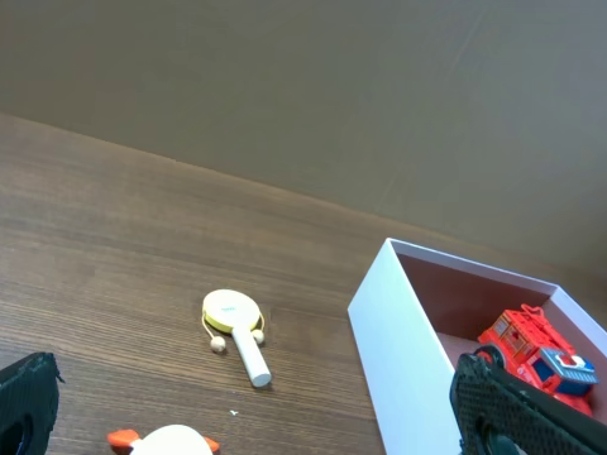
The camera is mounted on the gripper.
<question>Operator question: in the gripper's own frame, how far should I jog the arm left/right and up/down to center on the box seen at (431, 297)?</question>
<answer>right 16.8 centimetres / down 16.3 centimetres</answer>
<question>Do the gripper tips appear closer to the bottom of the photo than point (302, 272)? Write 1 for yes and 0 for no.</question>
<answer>1</answer>
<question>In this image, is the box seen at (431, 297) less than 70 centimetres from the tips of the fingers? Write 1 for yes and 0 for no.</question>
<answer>1</answer>
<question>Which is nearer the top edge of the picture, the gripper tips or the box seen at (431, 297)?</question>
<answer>the box seen at (431, 297)</answer>
